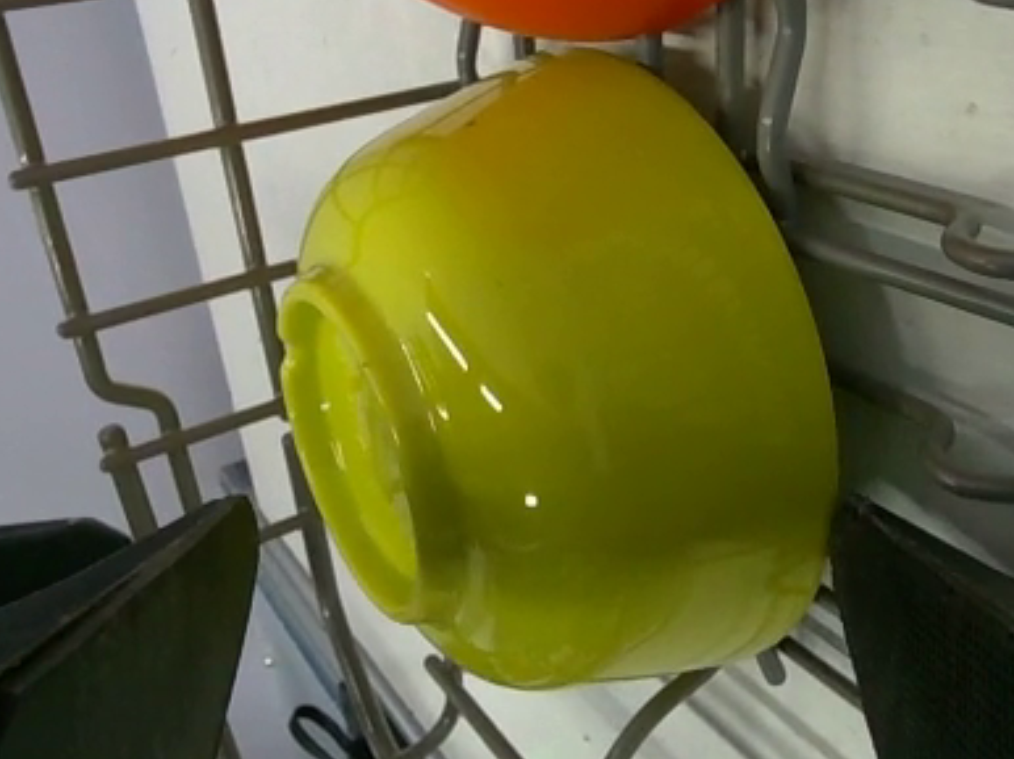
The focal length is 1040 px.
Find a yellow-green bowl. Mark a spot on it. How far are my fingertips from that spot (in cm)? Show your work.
Where the fingertips would meet: at (536, 490), depth ≈ 14.9 cm
Yellow-green bowl: at (558, 382), depth ≈ 12.8 cm
Ahead = object depth − fingertip depth = 12.8 − 14.9 = -2.1 cm
Right of the fingertips ≈ 0.3 cm
Down from the fingertips ≈ -1.6 cm
Straight-line distance = √(ahead² + right² + down²) = √((-2.1)² + 0.3² + (-1.6)²) = 2.7 cm
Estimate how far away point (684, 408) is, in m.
0.131
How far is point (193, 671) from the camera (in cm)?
12.2
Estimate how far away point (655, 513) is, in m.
0.132
